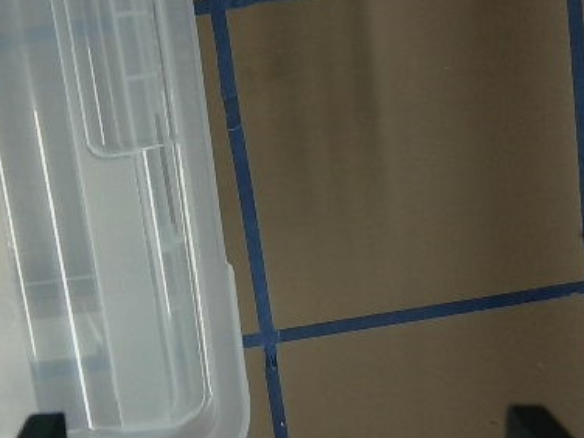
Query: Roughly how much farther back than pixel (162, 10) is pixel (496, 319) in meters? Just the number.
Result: 0.242
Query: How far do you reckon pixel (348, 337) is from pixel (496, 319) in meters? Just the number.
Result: 0.108
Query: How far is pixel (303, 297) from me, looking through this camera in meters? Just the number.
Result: 0.528
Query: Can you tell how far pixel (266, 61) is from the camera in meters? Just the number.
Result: 0.482
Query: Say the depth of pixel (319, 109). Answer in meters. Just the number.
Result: 0.494
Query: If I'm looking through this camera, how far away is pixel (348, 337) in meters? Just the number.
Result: 0.540
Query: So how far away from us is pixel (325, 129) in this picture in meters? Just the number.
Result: 0.498
